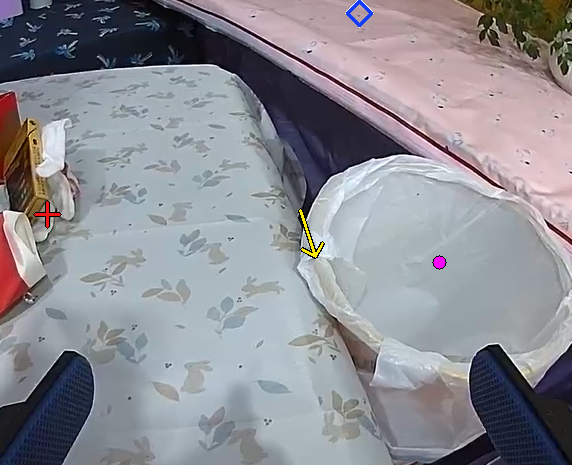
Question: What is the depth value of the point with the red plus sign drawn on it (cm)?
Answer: 35.2cm from the camera.

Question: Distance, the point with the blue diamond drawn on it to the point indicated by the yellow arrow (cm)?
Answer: 64.1cm or so.

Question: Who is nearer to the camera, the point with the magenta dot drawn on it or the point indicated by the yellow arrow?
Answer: The nearer one is the point indicated by the yellow arrow.

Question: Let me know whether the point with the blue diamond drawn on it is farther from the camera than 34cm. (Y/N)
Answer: Y

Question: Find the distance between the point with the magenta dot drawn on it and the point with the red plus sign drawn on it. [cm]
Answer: They're about 41.0cm apart.

